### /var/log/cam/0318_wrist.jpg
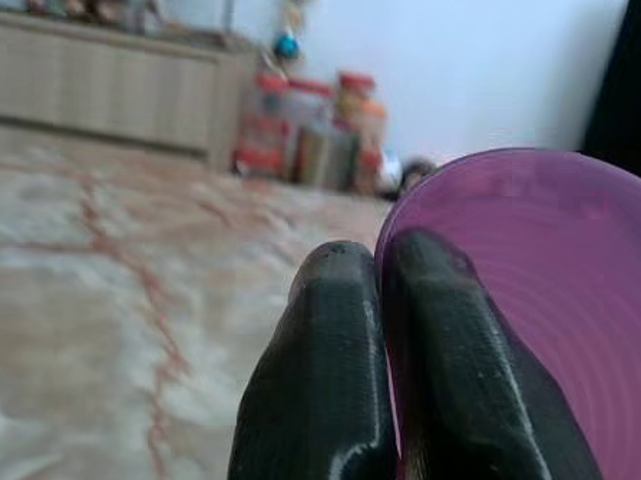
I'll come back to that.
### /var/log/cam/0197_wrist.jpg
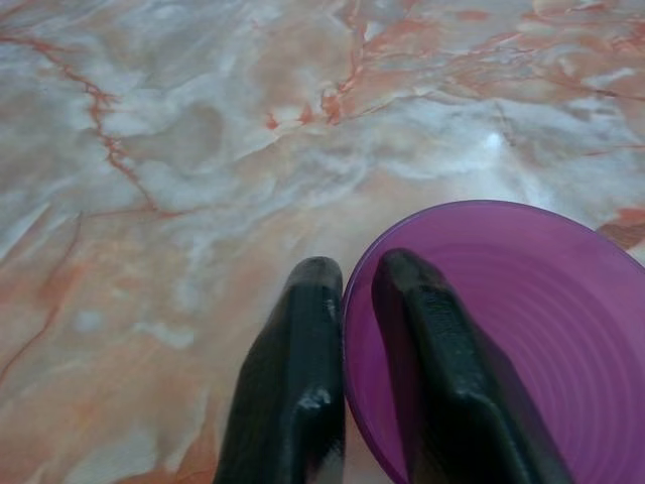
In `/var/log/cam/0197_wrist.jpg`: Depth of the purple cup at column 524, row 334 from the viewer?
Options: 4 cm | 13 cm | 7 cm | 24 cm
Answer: 13 cm
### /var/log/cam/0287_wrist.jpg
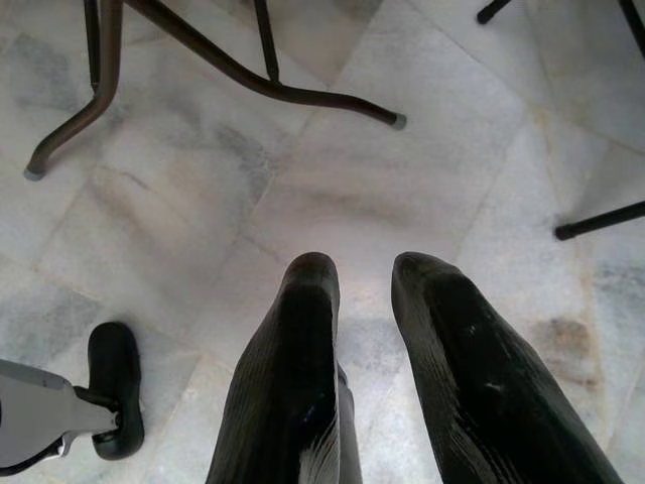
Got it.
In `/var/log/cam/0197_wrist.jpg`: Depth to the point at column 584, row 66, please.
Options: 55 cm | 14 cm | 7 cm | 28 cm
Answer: 28 cm
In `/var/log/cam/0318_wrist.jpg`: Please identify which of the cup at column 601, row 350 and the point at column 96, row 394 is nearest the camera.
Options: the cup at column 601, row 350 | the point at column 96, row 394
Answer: the cup at column 601, row 350
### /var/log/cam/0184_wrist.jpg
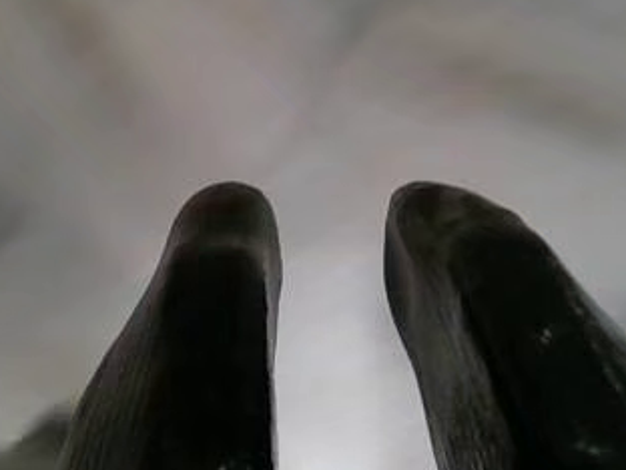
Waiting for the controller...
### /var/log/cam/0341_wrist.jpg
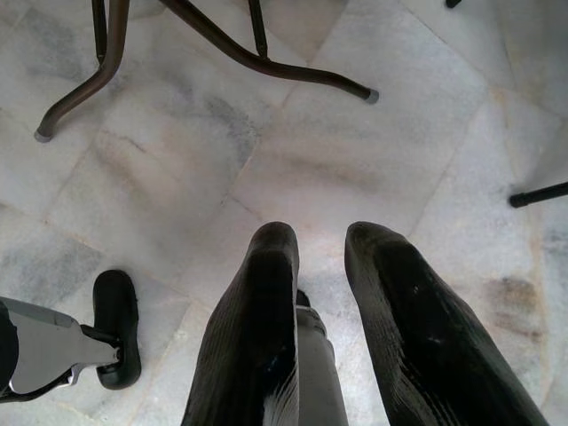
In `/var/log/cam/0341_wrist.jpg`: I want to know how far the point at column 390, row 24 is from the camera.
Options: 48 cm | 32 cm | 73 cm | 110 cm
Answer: 73 cm
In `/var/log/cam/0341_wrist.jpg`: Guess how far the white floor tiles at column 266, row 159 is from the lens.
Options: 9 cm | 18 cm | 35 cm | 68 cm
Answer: 68 cm
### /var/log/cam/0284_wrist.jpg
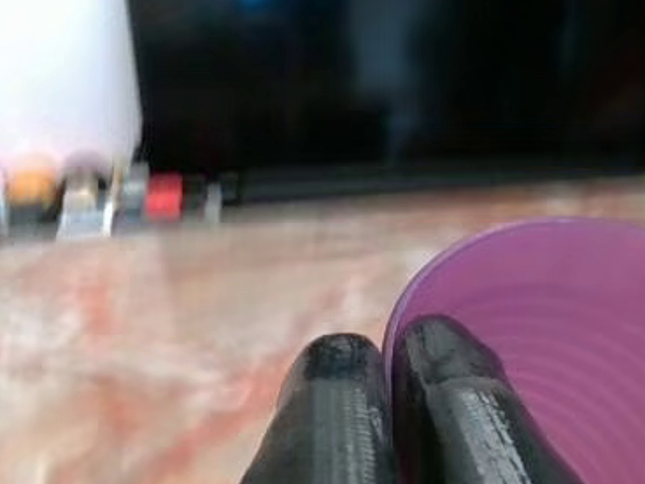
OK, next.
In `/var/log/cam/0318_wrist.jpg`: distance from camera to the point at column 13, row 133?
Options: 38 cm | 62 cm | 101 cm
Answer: 101 cm
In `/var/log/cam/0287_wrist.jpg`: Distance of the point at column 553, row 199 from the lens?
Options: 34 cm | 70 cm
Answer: 70 cm
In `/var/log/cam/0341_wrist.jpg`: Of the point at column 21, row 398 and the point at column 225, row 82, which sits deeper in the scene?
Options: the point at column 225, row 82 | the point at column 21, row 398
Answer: the point at column 225, row 82
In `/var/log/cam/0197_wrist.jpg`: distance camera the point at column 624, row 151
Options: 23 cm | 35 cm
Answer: 23 cm
